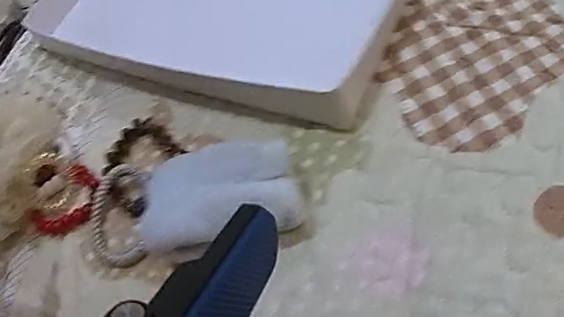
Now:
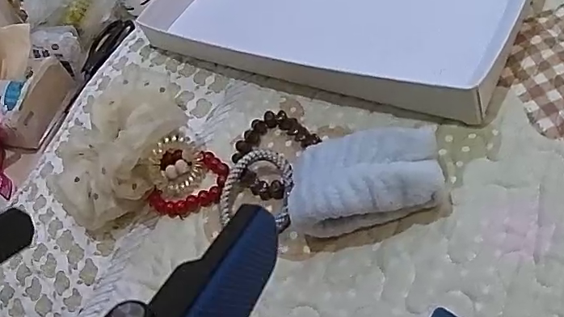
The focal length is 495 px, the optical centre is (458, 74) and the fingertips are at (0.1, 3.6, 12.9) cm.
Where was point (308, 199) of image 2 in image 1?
[158, 223]
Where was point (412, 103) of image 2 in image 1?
[277, 106]
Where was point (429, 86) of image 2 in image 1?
[284, 89]
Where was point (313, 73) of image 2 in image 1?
[173, 77]
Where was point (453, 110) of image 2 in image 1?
[317, 114]
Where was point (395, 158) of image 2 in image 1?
[245, 177]
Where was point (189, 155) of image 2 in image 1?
[64, 170]
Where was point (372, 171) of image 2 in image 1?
[219, 192]
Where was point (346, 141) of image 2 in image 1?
[200, 155]
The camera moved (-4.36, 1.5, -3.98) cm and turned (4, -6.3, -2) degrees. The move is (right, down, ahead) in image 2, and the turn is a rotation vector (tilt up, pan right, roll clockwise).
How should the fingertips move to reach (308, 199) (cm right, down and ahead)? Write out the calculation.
In image 1: (158, 223)
Lens distortion: too large to triangulate
Estimated depth ≈ 23.7 cm
Right of the camera ≈ -7.6 cm
Down from the camera ≈ 6.3 cm
From the fingertips = (right, down, depth) - fingertips = (-7.6, 6.3, 23.7) - (0.1, 3.6, 12.9) = (-7.7, 2.7, 10.8) cm
Would closing now pinch that exact spot? no
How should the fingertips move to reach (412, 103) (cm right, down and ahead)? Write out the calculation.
In image 1: (277, 106)
Lens distortion: too large to triangulate
Estimated depth ≈ 30.1 cm
Right of the camera = (x - centre x) * depth / focal length = (412 - 458) * 30.1 / 495 = -2.8 cm
Down from the camera = (y - centre y) * depth / focal length = (103 - 74) * 30.1 / 495 = 1.8 cm
From the fingertips = (right, down, depth) - fingertips = (-2.8, 1.8, 30.1) - (0.1, 3.6, 12.9) = (-2.9, -1.8, 17.2) cm
Would closing now pinch that exact spot? no
